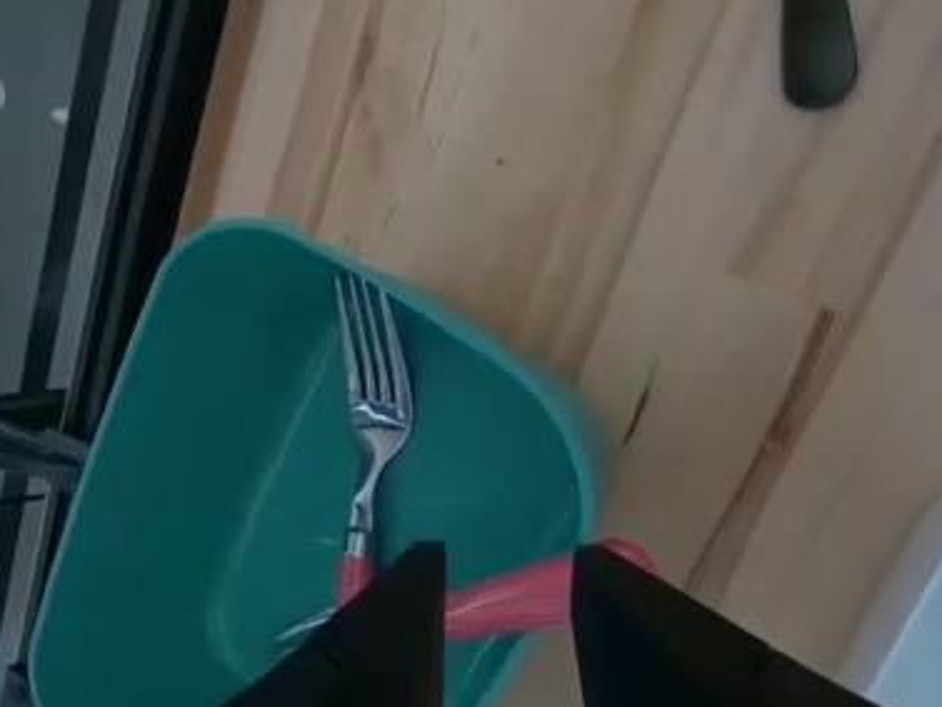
The teal tray seen at (x=221, y=493) would end up on which side, left or right, if the picture were turned through 180°?
Answer:
Right.
Of two statements, 'the teal tray seen at (x=221, y=493) is left of the centre' and 'the teal tray seen at (x=221, y=493) is right of the centre', which is true, the first or the second?
Answer:
The first.
